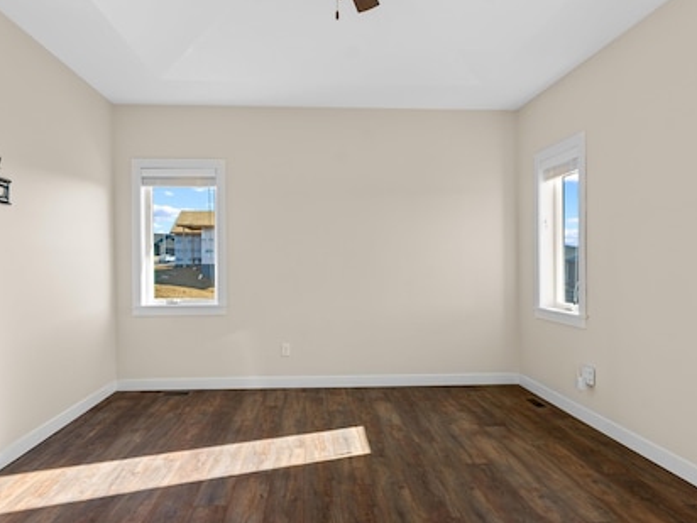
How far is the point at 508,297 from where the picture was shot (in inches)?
200

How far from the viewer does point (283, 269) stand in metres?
4.89

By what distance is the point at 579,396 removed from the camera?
155 inches

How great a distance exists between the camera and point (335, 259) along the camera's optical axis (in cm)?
494

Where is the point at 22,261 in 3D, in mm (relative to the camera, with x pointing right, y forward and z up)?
(-2073, 3241, -2)

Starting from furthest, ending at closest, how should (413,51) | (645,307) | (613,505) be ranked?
(413,51) > (645,307) > (613,505)

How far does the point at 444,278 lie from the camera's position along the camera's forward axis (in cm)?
502

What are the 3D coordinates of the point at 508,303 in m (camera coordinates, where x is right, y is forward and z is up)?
(1.53, 5.07, -0.41)

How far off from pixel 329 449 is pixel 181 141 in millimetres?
3124

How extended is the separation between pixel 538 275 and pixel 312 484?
2.91 m

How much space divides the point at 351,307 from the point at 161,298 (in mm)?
1819

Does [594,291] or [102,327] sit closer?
[594,291]

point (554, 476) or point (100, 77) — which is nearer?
point (554, 476)

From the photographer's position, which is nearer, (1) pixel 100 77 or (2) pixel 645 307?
(2) pixel 645 307

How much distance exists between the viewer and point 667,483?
2.80 m

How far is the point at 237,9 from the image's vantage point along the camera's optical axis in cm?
351

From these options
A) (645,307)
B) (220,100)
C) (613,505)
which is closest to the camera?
(613,505)

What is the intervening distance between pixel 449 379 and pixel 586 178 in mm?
2195

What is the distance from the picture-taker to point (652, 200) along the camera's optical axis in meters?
3.19

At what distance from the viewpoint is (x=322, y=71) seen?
13.5 feet

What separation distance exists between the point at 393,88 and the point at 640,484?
3346 millimetres

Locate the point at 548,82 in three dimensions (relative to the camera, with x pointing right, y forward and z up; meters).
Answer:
(1.63, 4.35, 1.46)

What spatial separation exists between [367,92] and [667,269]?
2.69 m
